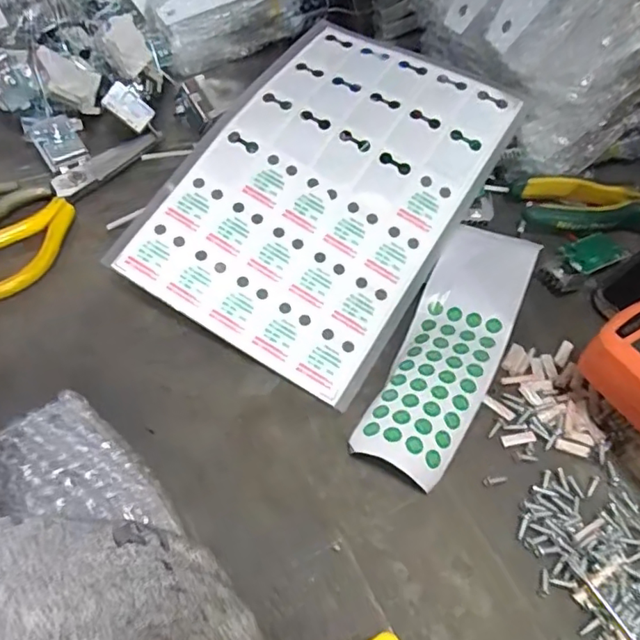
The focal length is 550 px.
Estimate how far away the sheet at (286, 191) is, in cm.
37.4
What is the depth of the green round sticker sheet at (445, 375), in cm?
34.8
